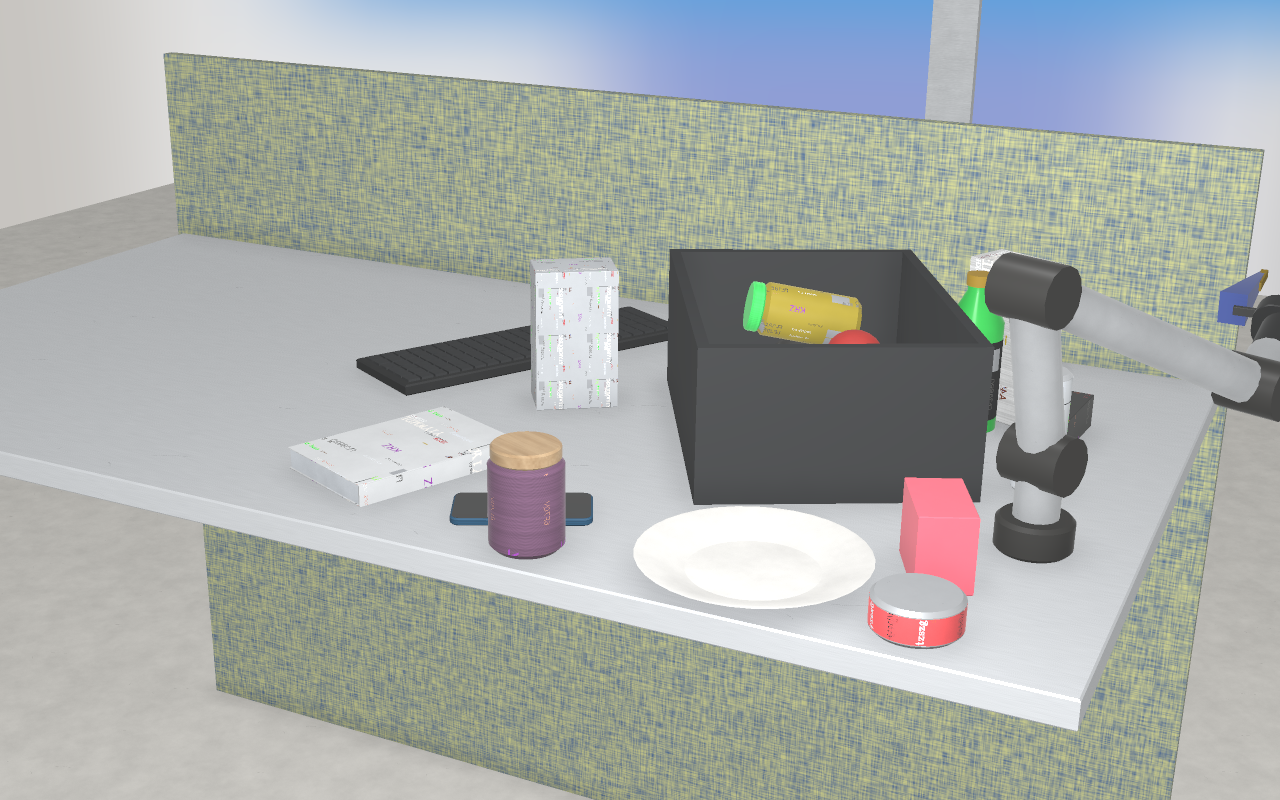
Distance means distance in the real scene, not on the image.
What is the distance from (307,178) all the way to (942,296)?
47.15 inches

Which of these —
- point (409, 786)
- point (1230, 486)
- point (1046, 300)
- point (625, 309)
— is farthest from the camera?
point (1230, 486)

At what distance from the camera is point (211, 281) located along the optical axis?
2.446 meters

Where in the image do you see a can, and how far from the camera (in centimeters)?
[917, 610], 136.7 centimeters

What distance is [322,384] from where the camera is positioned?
2004 mm

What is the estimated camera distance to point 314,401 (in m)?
1.945

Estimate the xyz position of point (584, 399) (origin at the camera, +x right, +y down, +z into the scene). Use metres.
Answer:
(-0.067, -0.001, 1.930)

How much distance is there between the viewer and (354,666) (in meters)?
2.857

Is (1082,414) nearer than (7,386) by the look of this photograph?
Yes

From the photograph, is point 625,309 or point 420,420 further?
point 625,309

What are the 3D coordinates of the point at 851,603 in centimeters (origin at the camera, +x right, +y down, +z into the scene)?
(19.1, 18.4, 145.6)

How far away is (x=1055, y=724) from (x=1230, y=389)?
1.500ft

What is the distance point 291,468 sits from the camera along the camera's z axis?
1.739 metres

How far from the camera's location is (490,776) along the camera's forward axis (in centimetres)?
276.8

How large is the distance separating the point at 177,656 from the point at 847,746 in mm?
1406

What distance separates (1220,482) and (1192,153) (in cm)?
229.7

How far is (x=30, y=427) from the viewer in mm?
1848

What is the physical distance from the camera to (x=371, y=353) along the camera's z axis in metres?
2.124
